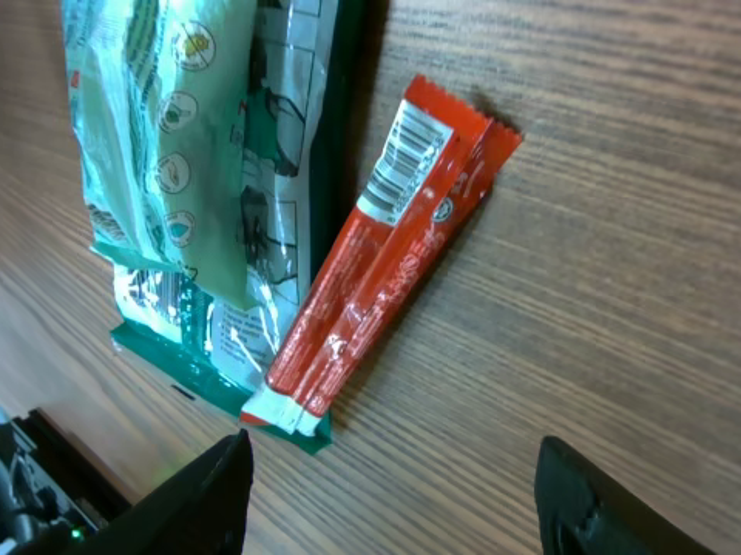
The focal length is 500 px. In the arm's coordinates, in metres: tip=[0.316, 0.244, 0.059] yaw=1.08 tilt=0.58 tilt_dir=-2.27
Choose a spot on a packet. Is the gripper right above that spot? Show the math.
Packet: at (448, 147)
Spot straight below the gripper: (520, 332)
Gap right in the picture ≈ -0.020 m
Gap up in the picture ≈ 0.054 m
Picture right, in the arm's axes = (cos(yaw), sin(yaw)) = (cos(1.08), sin(1.08)) = (0.471, 0.882)
Picture up, in the arm's axes = (-sin(yaw), cos(yaw)) = (-0.882, 0.471)
Move = gap right * picture right + gap up * picture up = -0.020 * (0.471, 0.882) + 0.054 * (-0.882, 0.471) = (-0.057, 0.008) m
New position = tip + move = (0.316, 0.244) + (-0.057, 0.008) = (0.259, 0.252) m
Distance to move = sqrt((-0.057)^2 + 0.008^2) = 0.058 m
Lined up (within 0.02 m)? 0.058 >= 0.02, so no
